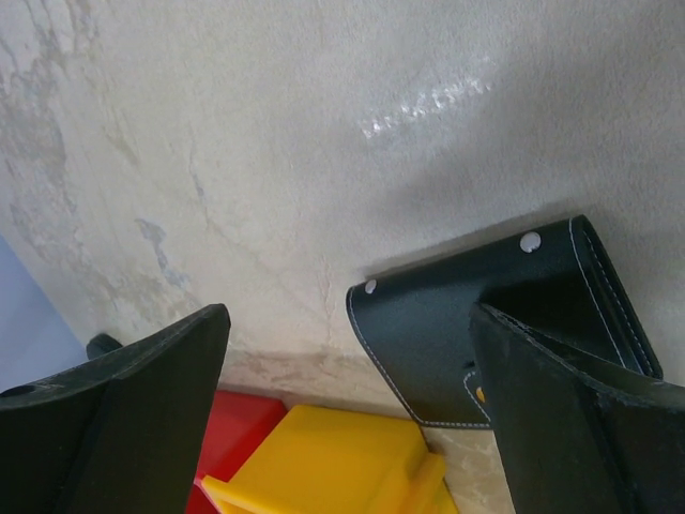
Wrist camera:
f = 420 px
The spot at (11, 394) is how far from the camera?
about 7.2 cm
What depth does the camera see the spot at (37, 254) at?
about 46.6 cm
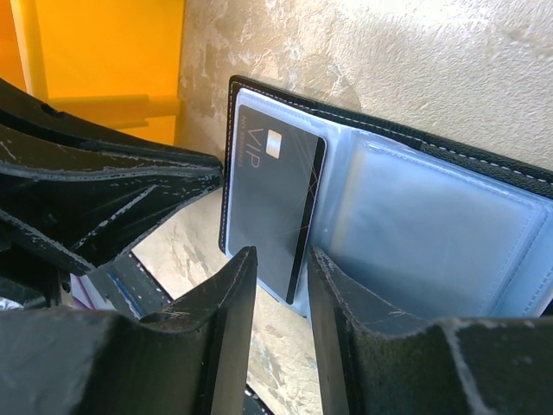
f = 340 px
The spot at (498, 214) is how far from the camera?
about 9.5 cm
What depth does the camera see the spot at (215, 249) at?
about 22.5 cm
